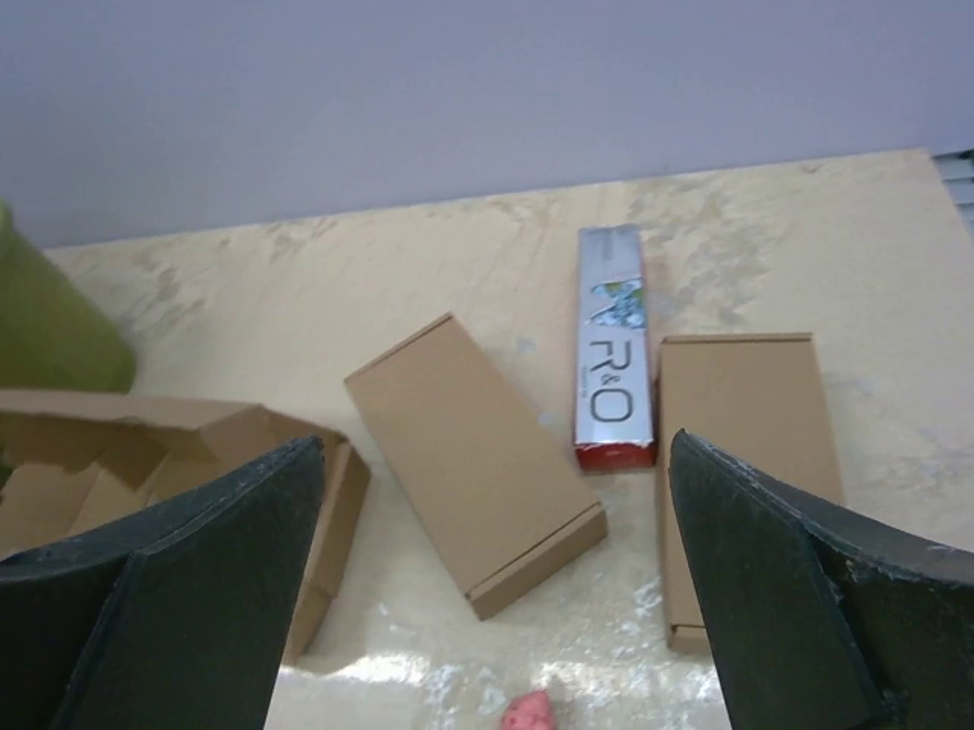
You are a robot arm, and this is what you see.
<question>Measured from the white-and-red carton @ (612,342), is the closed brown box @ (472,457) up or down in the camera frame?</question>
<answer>down</answer>
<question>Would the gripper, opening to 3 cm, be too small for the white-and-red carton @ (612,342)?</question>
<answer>yes</answer>
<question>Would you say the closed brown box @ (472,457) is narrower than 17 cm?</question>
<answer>yes</answer>
